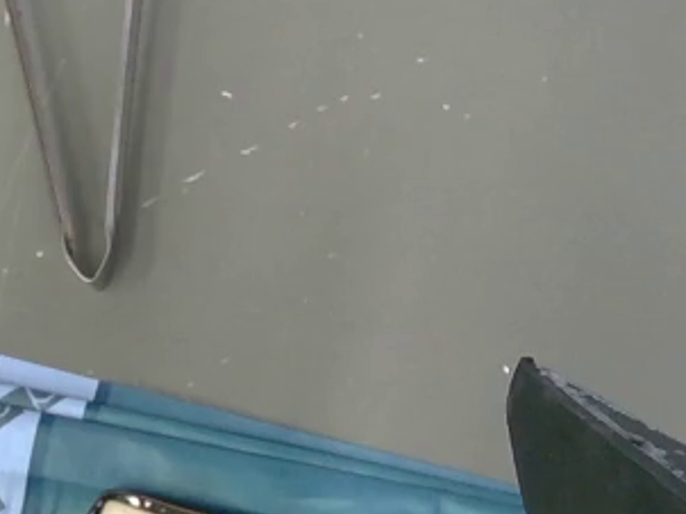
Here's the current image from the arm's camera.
Is the surface at (14, 105) less than 0.58 meters from the camera? (yes/no)
Answer: Yes.
I'm wondering how far the surface at (162, 183) is from the surface at (230, 421).
Answer: 0.109 meters.
From the camera, how far is the surface at (344, 512)?
Answer: 0.357 meters.
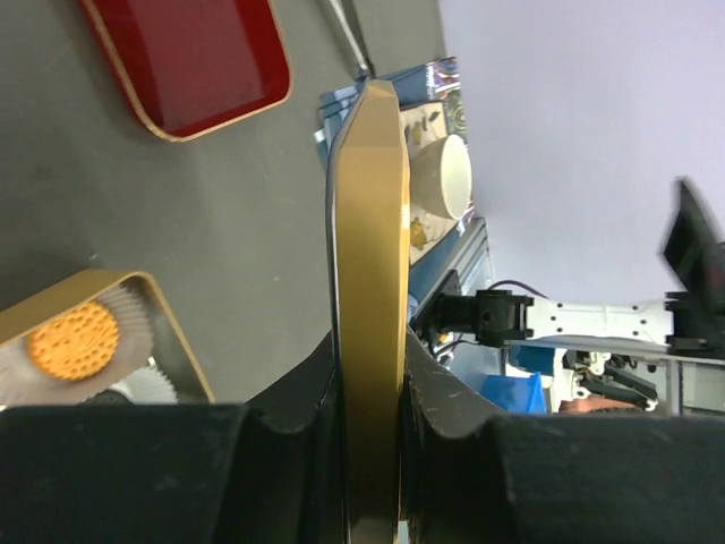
Is the surface at (32, 277) less than 0.1 meters from the camera? (yes/no)
Answer: No.
I'm wondering how far the surface at (494, 44) is from the surface at (32, 277).
Answer: 0.803 meters.
From the camera, how far is the surface at (291, 355)?
Answer: 0.445 meters.
